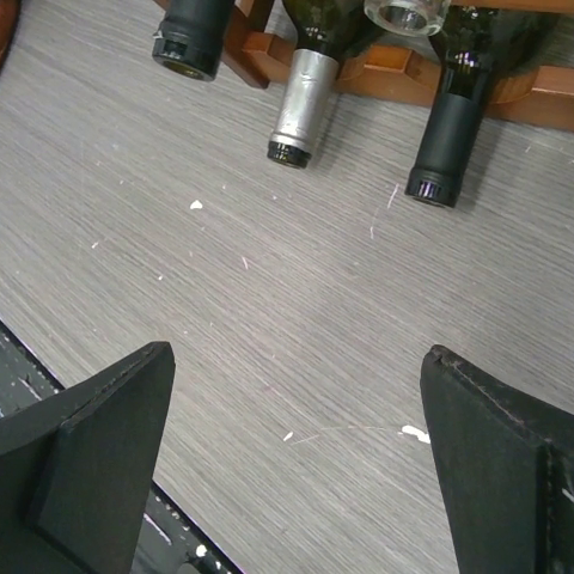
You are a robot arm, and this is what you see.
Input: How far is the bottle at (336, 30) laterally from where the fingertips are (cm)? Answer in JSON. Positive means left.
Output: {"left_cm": -2.4}
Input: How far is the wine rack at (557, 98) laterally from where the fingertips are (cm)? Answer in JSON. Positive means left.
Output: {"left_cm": -13.2}
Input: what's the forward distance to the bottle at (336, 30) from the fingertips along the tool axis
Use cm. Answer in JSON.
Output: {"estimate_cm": 23.5}
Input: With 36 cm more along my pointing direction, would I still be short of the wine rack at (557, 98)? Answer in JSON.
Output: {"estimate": false}
